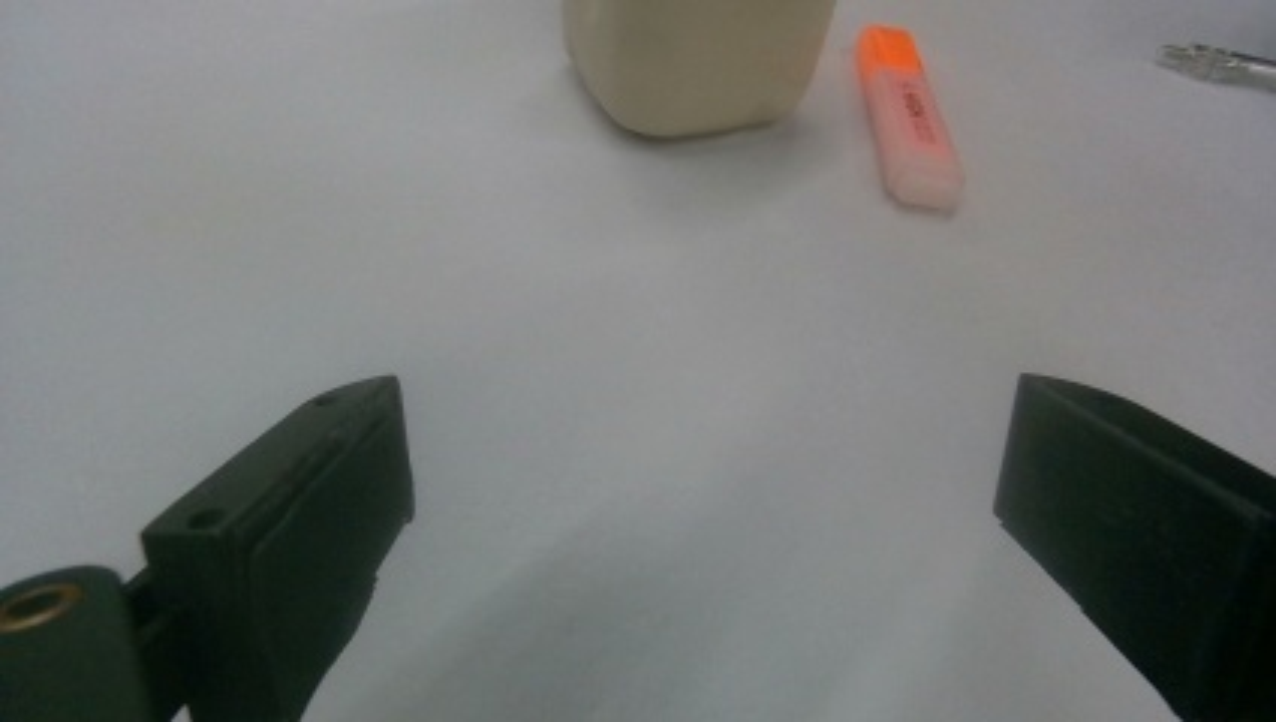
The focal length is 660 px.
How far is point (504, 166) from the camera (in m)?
0.222
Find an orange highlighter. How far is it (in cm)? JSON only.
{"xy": [922, 175], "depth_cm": 22.1}
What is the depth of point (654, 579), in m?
0.138
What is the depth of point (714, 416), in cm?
16.5
